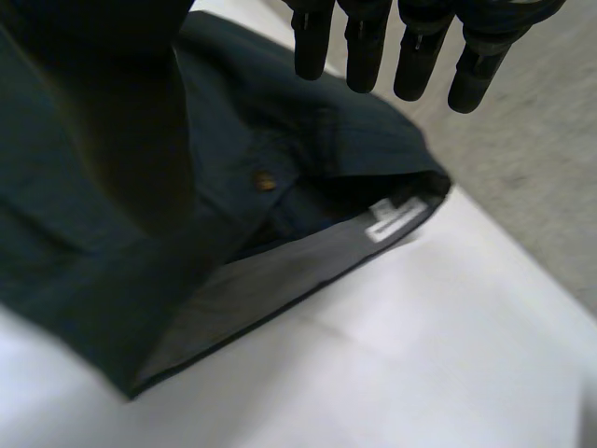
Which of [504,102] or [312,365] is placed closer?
[312,365]

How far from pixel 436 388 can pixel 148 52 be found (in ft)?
0.904

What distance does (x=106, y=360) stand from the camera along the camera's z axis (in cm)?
16.3

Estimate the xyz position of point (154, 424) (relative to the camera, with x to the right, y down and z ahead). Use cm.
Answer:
(-6.0, 8.6, 15.5)

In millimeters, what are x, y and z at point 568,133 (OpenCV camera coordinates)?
(412, -131, 549)

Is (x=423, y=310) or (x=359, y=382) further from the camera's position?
(x=423, y=310)

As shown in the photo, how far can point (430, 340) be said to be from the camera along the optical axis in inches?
11.56

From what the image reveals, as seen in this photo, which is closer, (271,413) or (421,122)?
(271,413)

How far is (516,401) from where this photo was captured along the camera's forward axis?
11.72 inches

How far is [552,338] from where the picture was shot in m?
0.422

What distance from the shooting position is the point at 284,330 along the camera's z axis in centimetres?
22.5

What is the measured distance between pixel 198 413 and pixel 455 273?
0.321 metres

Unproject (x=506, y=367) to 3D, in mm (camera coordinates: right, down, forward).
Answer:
(190, 131, 327)

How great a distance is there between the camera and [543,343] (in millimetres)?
398

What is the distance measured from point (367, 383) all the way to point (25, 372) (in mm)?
180

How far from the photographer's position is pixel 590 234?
55.1cm

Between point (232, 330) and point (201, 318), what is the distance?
0.018 meters

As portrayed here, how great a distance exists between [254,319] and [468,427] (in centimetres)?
16.9

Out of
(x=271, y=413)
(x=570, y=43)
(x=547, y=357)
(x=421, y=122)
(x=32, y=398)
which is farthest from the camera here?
(x=421, y=122)

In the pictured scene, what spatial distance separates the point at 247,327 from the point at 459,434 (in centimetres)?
16.1

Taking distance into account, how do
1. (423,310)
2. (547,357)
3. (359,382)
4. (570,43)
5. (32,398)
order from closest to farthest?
(32,398)
(359,382)
(423,310)
(547,357)
(570,43)

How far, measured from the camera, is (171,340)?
7.22 inches

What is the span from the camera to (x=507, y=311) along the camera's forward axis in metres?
0.408
